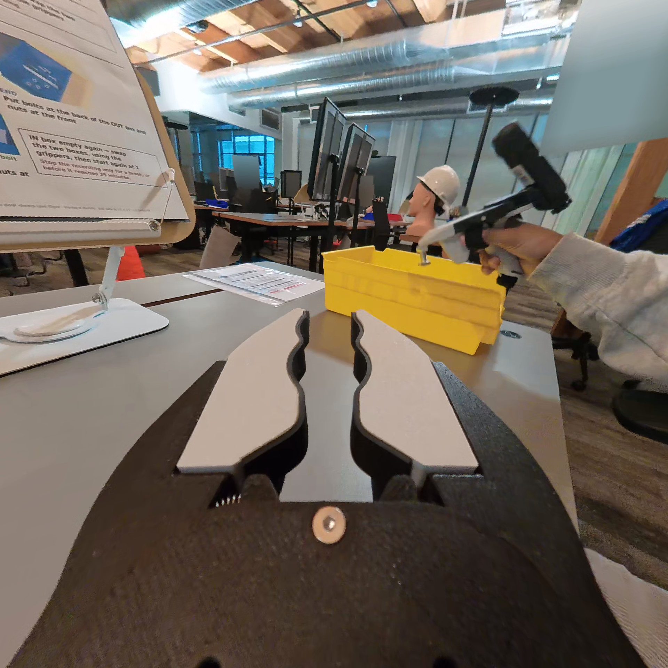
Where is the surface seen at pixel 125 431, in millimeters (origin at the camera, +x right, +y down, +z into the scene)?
(-170, 80, 229)

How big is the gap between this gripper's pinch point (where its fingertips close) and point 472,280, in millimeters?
497

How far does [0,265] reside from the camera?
274.7 centimetres

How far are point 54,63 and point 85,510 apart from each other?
1.395ft

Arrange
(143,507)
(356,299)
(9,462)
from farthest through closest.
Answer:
1. (356,299)
2. (9,462)
3. (143,507)

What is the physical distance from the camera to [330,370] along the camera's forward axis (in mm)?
344

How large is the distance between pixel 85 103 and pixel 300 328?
40.1cm

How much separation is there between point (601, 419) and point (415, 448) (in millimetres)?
2050

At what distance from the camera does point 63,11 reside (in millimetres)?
305

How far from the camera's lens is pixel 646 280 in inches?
11.63

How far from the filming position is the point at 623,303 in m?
0.309

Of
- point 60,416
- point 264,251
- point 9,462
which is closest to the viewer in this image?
point 9,462

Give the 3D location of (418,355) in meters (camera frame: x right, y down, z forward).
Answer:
(0.029, 0.008, 0.097)

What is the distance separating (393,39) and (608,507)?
17.495 feet

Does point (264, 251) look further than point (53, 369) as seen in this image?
Yes

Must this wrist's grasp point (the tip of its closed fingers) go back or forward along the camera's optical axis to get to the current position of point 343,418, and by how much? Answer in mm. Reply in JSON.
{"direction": "forward", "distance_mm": 125}

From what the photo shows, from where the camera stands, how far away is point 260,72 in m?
4.977

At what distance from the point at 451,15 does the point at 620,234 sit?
4053 millimetres

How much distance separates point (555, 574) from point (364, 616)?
1.32 inches

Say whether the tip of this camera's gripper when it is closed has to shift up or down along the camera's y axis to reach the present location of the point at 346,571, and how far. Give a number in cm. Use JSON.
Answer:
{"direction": "down", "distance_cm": 4.7}

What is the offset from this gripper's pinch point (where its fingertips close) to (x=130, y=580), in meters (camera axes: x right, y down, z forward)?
(-0.030, 0.048, -0.101)

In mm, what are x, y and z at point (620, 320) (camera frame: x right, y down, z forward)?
(322, -15, 315)

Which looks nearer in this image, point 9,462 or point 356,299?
point 9,462

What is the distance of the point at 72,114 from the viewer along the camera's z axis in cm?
29.3

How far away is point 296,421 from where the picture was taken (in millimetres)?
73

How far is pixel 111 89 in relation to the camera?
0.326 m
